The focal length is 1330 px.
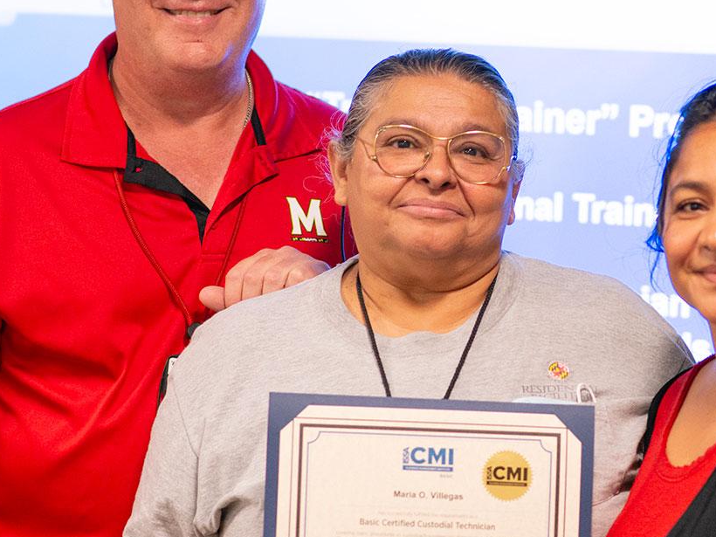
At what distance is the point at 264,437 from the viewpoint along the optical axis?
160 centimetres

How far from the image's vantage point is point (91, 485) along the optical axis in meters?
1.96

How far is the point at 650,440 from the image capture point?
165 centimetres

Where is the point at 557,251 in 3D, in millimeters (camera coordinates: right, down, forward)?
(415, -36, 2735)

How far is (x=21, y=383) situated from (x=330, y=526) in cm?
70

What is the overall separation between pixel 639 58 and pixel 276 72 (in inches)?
30.3

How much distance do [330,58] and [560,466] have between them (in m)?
1.56

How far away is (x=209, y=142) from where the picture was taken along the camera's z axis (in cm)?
204

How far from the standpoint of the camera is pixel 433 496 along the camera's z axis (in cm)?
148

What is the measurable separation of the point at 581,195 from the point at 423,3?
1.71 ft

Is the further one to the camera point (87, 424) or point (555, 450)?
point (87, 424)

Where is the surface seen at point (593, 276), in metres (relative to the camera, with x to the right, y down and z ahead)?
(0.31, 0.01, 1.74)

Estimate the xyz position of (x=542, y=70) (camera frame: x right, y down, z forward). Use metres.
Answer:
(0.38, -0.41, 2.72)

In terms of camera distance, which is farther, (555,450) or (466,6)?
(466,6)

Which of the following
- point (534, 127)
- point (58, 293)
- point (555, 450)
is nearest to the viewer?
point (555, 450)

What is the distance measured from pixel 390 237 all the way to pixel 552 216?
117 centimetres

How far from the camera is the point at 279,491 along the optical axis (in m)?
1.50

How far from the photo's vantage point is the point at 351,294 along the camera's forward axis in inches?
66.8

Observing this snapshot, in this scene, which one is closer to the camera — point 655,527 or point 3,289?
point 655,527

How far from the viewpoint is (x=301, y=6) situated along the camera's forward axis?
2.85 m

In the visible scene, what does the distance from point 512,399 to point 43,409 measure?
2.50 ft

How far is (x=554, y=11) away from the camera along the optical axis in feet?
8.88

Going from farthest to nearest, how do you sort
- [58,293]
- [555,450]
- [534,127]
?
[534,127], [58,293], [555,450]
